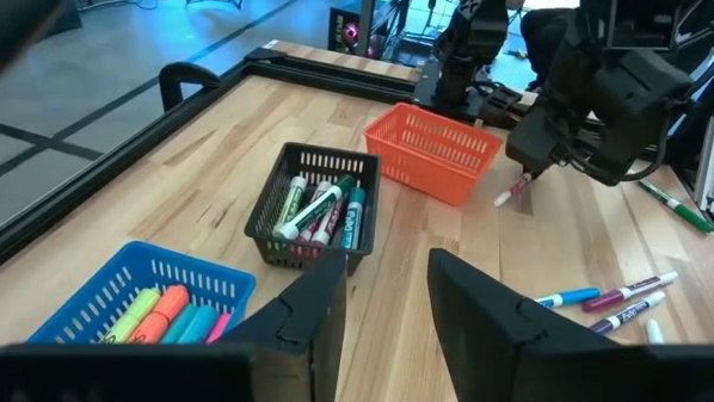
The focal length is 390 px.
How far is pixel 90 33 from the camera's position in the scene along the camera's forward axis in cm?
310.9

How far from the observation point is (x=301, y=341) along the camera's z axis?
59 mm

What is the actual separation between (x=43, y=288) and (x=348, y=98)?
19.64 inches

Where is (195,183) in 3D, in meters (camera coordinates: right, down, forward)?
(-0.192, -0.021, 0.458)

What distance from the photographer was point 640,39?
1.118 feet

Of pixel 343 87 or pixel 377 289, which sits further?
pixel 343 87

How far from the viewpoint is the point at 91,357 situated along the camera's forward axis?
0.035 metres

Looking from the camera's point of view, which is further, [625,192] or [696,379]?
[625,192]

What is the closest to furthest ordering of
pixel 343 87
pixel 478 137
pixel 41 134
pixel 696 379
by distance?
pixel 696 379
pixel 478 137
pixel 343 87
pixel 41 134

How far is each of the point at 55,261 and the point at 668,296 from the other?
0.605 metres

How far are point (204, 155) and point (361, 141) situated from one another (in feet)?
0.713

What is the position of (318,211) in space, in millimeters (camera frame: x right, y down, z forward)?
(-40, 11, 399)

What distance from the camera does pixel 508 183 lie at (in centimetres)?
52.6

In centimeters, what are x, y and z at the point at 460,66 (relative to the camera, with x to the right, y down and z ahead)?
(16.1, -21.1, 60.3)

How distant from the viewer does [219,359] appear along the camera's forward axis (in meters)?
0.035

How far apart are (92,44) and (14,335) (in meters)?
3.458

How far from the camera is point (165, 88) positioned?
62.6 centimetres

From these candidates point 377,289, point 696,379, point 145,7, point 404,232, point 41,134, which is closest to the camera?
point 696,379

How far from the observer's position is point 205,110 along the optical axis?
0.593m

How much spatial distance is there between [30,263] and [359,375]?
31.4 cm

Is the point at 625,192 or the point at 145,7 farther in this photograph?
the point at 145,7

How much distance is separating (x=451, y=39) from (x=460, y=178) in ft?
0.834

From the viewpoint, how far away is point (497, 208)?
482 millimetres
